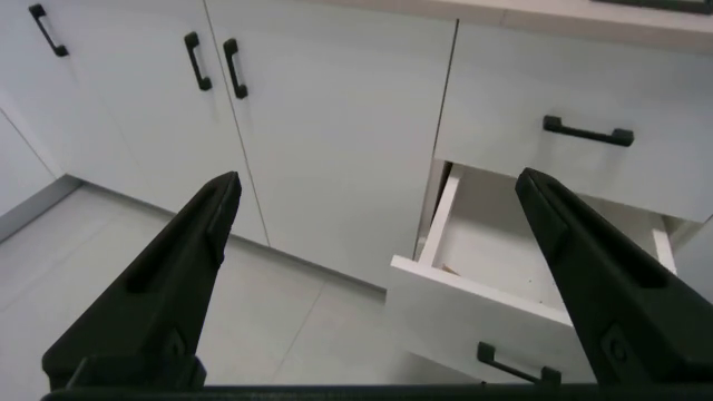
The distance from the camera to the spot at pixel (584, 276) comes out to 94 mm.
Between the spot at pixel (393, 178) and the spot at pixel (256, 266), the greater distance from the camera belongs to the spot at pixel (256, 266).
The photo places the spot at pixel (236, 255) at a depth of 1027 mm.
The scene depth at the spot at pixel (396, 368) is 841 mm.
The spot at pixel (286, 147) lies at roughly 683 mm from the camera.
